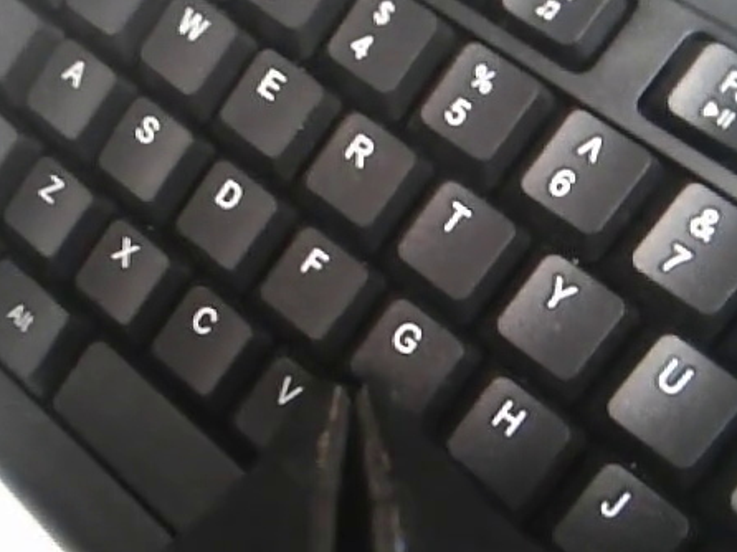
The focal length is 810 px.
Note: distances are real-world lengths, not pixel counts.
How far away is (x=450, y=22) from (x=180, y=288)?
62 mm

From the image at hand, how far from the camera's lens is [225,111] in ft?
0.44

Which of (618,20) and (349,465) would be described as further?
(618,20)

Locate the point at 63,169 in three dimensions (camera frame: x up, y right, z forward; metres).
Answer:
(0.019, -0.054, 0.143)

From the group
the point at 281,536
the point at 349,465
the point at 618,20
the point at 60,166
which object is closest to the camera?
the point at 281,536

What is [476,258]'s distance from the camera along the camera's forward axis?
12.3 centimetres

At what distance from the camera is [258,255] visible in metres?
0.13

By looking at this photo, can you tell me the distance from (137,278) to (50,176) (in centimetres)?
2.6

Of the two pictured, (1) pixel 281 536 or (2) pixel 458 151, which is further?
(2) pixel 458 151

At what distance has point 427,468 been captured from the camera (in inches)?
3.56

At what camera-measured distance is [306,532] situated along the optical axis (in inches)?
2.97

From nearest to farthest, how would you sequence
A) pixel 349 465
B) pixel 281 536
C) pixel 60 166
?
pixel 281 536, pixel 349 465, pixel 60 166

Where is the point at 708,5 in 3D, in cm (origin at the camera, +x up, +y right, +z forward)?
(3.9, 4.9, 11.9)

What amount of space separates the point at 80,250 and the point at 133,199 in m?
0.01

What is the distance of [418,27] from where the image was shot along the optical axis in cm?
12.7

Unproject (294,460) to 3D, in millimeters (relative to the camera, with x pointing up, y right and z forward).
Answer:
(-20, -8, 91)

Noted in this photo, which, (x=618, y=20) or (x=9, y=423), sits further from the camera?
(x=9, y=423)

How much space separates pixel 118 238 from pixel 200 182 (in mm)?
18

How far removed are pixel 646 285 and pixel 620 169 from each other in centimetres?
1.7

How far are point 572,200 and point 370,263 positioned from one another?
0.106ft

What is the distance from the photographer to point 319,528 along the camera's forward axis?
0.252ft

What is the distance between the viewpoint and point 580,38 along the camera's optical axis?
12.1cm

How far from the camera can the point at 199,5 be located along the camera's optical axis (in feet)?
0.45
